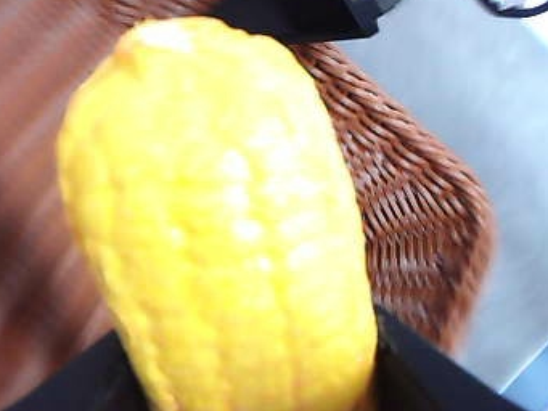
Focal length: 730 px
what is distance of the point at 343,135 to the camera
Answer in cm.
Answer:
41.3
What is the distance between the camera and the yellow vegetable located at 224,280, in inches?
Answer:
4.6
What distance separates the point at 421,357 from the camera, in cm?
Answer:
13.2
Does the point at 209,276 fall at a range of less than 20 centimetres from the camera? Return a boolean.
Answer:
True
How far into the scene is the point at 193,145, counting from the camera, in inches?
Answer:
4.4
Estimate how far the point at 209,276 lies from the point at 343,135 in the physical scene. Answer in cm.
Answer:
30.4
